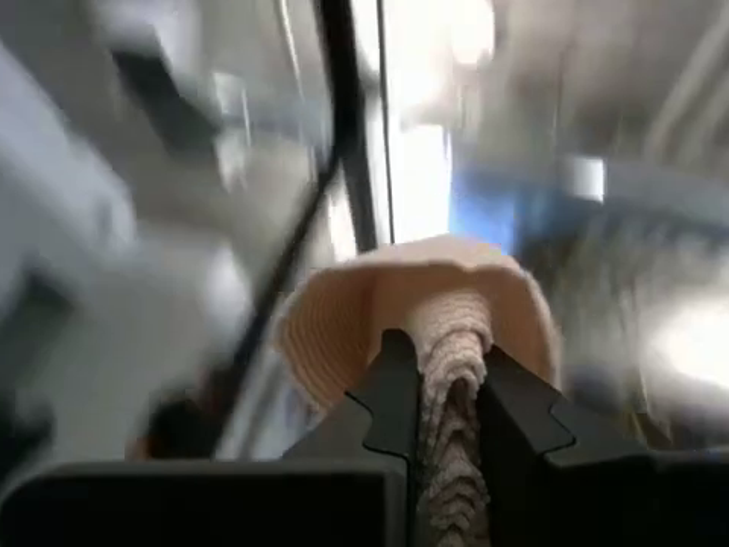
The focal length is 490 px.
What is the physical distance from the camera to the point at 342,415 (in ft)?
0.23

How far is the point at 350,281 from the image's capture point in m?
0.13

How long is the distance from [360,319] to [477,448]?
0.05 m

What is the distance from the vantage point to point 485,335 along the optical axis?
9.9 cm

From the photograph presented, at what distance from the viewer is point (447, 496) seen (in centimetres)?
7.8

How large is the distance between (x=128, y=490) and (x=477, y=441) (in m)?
0.06

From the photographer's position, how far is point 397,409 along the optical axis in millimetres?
70

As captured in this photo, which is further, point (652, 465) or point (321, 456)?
point (321, 456)

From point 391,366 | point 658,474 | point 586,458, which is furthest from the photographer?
point 391,366

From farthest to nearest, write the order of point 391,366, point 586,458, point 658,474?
1. point 391,366
2. point 586,458
3. point 658,474

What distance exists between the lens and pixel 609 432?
0.206 feet

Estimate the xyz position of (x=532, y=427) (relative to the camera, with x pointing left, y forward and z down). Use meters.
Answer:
(-0.022, 0.064, 0.020)

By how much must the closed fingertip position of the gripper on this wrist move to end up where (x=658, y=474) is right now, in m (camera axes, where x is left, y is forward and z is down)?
(-0.003, -0.073, -0.002)

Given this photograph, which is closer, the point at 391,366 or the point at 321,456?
the point at 321,456

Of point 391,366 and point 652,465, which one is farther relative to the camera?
point 391,366

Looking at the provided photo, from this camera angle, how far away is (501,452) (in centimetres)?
6.9

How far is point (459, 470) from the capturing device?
7.8 cm

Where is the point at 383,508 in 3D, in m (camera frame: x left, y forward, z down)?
(-0.001, 0.035, 0.016)

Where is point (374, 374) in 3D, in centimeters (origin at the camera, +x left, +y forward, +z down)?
(-0.2, 8.2, 1.7)

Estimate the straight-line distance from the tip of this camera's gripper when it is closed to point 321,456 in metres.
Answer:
0.06

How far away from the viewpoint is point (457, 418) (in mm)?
82

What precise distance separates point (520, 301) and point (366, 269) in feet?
0.13
